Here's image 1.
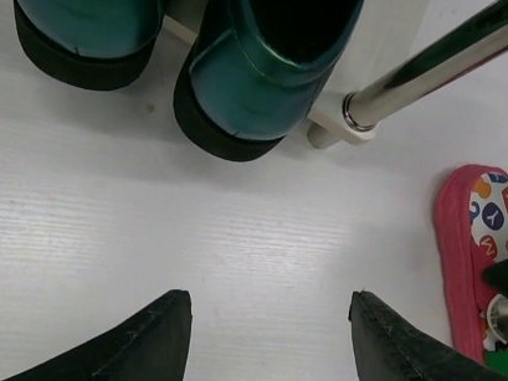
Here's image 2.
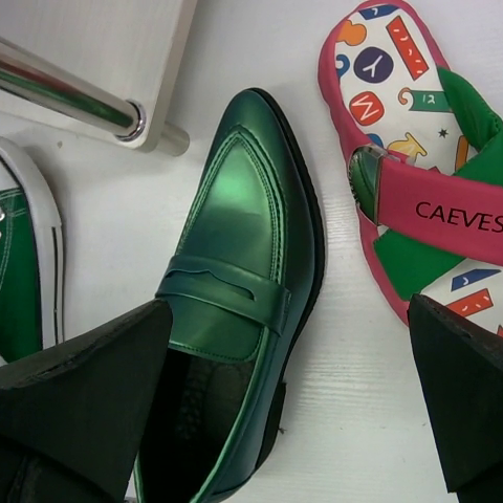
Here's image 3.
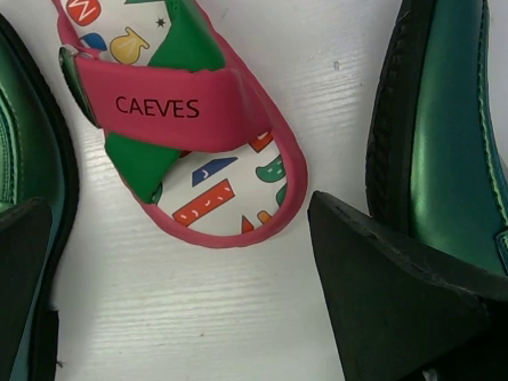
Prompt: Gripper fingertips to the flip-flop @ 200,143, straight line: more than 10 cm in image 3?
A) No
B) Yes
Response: A

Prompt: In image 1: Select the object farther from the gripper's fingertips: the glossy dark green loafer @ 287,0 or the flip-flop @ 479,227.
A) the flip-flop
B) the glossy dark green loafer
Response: A

